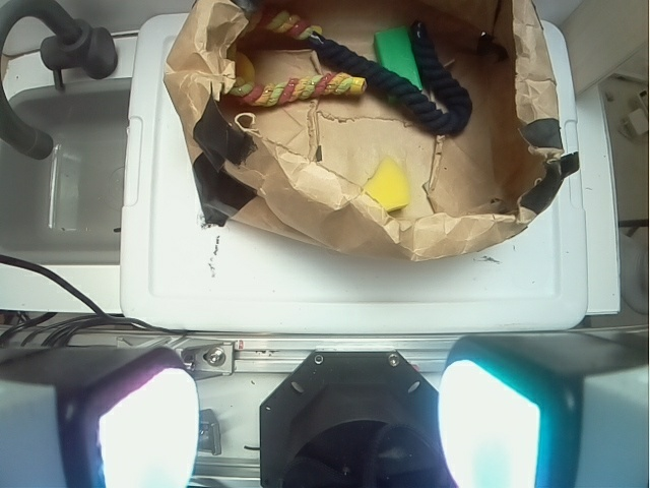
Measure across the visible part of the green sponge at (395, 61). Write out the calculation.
True size: about 3.0 cm
Opposite edges: (381, 65), (414, 57)
Size in pixels = sqrt((414 - 381)^2 + (65 - 57)^2) = 34 px
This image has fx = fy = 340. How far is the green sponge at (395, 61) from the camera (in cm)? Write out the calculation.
Depth = focal length * true size / size in pixels = 340 * 3.0 / 34 = 30.0 cm
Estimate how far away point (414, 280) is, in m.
0.281
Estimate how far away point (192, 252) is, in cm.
28.7
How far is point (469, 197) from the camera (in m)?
0.293
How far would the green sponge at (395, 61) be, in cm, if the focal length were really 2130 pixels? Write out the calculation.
Depth = focal length * true size / size in pixels = 2130 * 3.0 / 34 = 187.9 cm
